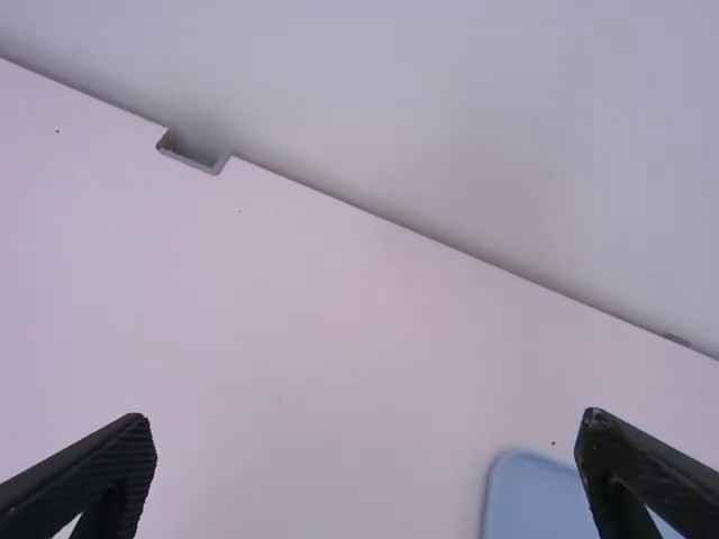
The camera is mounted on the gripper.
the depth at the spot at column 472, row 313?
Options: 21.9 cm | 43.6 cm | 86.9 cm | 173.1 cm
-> 43.6 cm
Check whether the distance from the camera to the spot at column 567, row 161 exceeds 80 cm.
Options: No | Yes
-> No
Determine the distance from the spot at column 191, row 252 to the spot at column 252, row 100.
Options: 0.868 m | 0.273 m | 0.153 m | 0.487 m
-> 0.153 m
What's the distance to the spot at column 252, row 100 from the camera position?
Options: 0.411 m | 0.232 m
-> 0.411 m
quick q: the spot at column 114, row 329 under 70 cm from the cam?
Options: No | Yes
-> Yes
